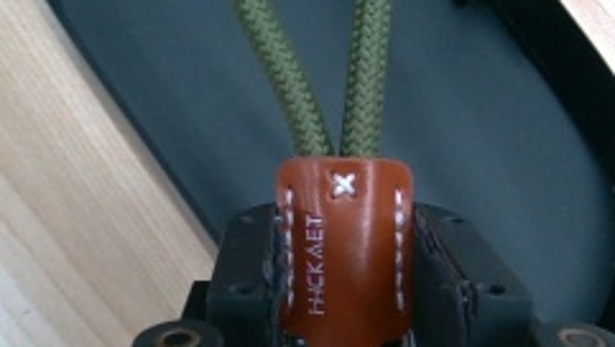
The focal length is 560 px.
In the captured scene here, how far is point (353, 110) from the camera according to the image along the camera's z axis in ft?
0.287

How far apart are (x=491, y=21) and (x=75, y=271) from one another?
198 mm

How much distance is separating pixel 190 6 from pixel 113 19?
0.103 ft

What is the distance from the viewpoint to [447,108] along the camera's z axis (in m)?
0.232

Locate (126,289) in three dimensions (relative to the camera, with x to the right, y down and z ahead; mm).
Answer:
(-71, 45, 212)

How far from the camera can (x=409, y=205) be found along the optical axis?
0.086 meters

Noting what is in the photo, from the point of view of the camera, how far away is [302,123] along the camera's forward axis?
0.089 metres

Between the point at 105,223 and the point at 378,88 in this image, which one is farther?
the point at 105,223

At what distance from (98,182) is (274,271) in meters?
0.159

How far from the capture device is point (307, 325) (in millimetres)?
83

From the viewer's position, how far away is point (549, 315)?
222 mm

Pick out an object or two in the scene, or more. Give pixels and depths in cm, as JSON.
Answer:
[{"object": "dark oval tray", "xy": [141, 77], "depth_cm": 22.6}]

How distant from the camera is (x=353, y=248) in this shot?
0.082 m

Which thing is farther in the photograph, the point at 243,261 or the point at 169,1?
the point at 169,1

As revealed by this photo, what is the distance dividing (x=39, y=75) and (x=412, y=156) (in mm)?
153

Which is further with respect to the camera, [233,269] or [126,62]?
[126,62]

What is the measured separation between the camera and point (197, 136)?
22.4 cm

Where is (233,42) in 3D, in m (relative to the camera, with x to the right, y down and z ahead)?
(-0.030, -0.053, 0.231)
